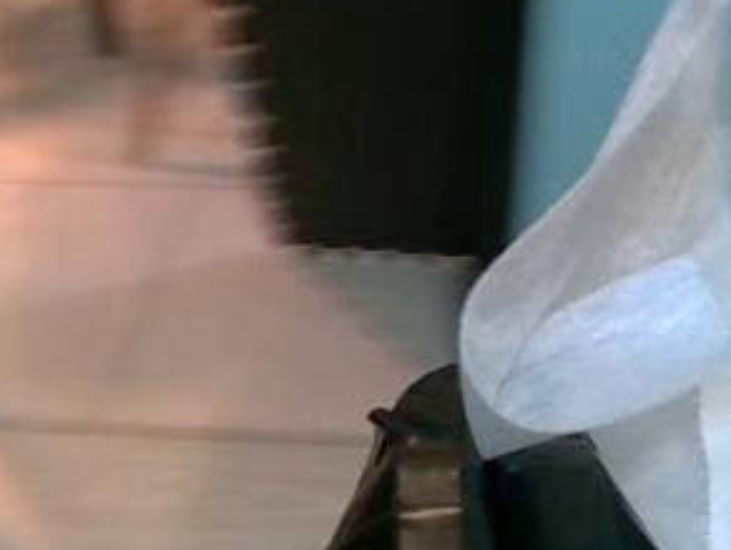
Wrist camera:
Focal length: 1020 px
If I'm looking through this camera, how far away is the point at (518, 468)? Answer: Roughly 7.7 centimetres.
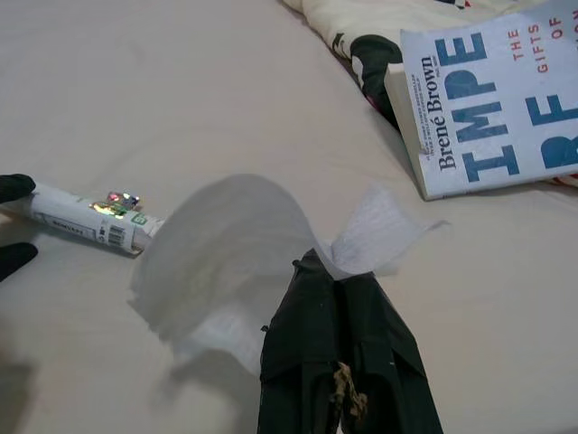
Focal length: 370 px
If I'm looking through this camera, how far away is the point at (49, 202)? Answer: Roughly 23.2 centimetres.
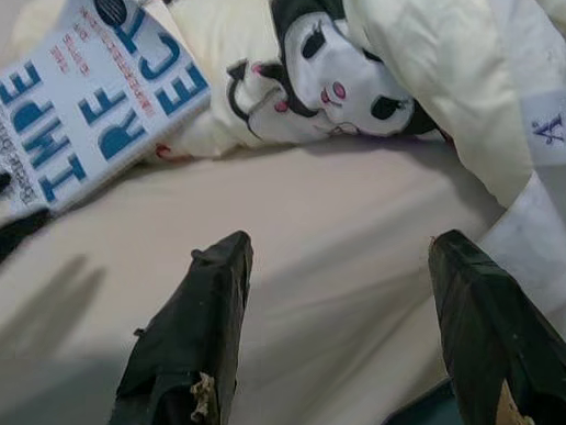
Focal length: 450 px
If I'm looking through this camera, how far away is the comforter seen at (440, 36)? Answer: Roughly 23.3 centimetres.
